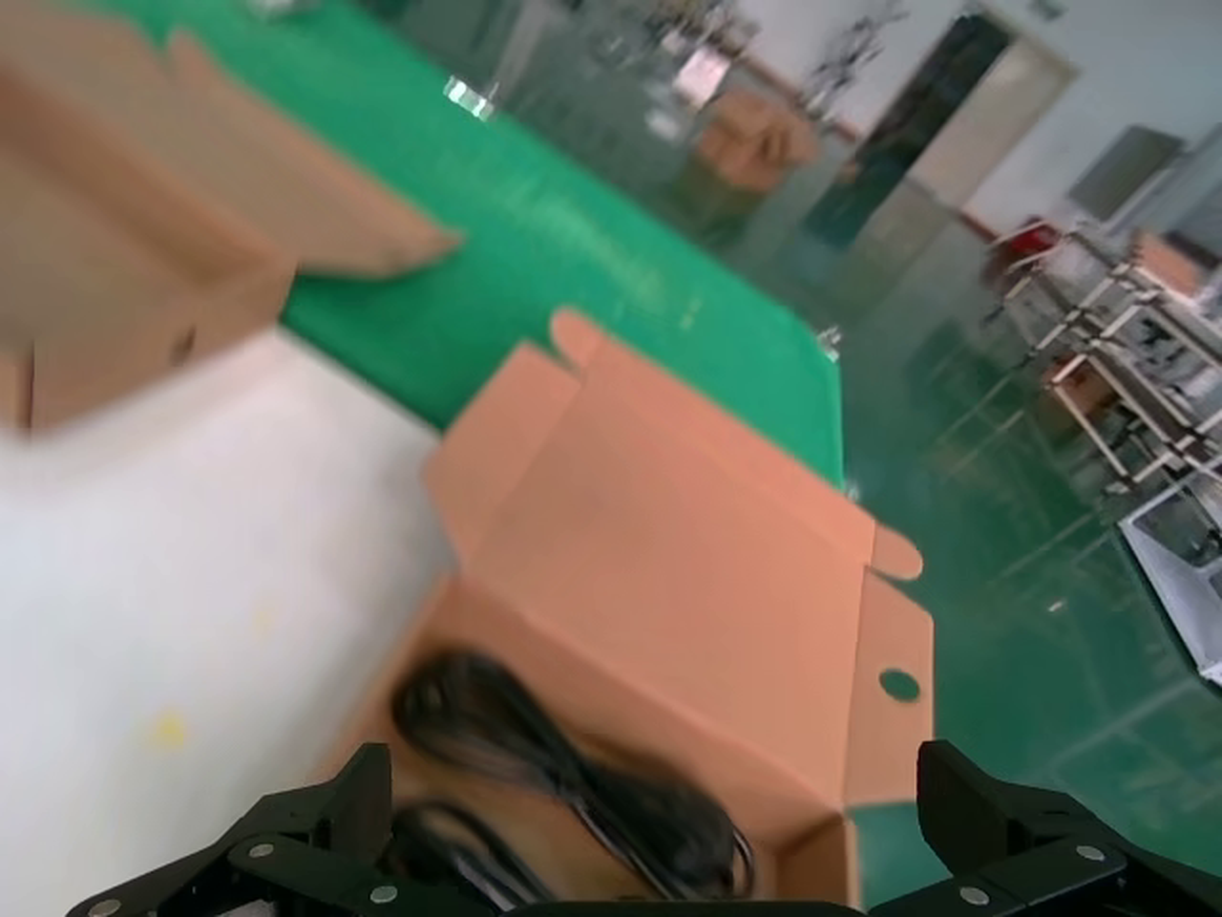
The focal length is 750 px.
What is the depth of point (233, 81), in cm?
64.7
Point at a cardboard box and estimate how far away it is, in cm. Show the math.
Pixel: (757, 138)
Edge pixels: (710, 124), (805, 164)
Size in the image = √((805 - 710)² + (164 - 124)²) = 103 px
True size ≈ 55.2 cm
Depth = focal length · true size / size in the image = 750 · 55.2 / 103 = 401.9 cm
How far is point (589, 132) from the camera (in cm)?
352.1
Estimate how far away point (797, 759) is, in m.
0.383
